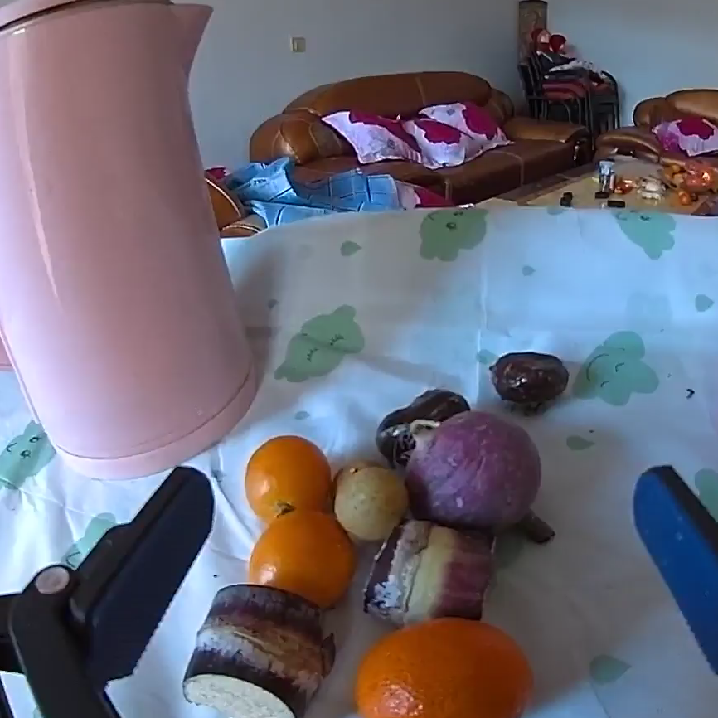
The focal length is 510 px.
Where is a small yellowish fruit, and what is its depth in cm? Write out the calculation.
Location: (371, 502)
Endpoints: (333, 501), (408, 501)
Size in pixels = 408 - 333 = 75 px
Actual size: about 2.5 cm
Depth = focal length * actual size / size in pixels = 510 * 2.5 / 75 = 17.0 cm
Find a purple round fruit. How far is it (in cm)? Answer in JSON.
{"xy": [474, 470], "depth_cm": 16.4}
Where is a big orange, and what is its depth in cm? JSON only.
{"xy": [443, 684], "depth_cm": 10.1}
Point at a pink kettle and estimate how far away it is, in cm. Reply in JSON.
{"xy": [105, 232], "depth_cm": 18.3}
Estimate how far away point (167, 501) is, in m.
0.09
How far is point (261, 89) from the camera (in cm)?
241.5
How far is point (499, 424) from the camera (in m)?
0.18
